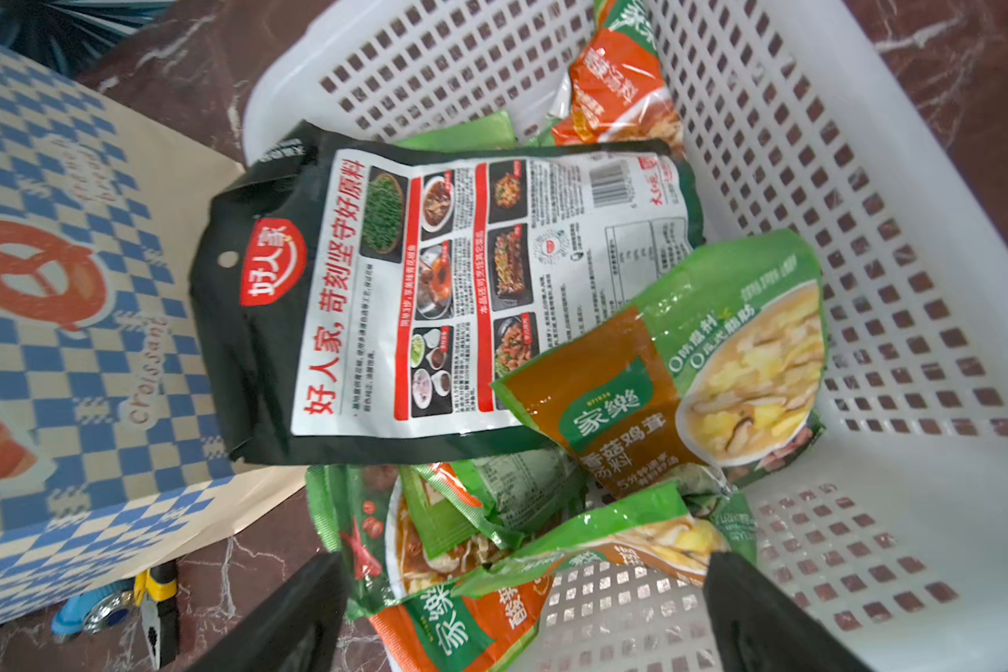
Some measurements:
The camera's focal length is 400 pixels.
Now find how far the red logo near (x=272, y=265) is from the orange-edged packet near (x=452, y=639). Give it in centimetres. About 18.8 cm.
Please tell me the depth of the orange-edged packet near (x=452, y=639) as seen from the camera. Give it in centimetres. 18.0 cm.
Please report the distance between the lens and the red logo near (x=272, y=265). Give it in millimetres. It's 198 mm away.
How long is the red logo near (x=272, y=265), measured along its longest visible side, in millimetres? It's about 45 mm long.
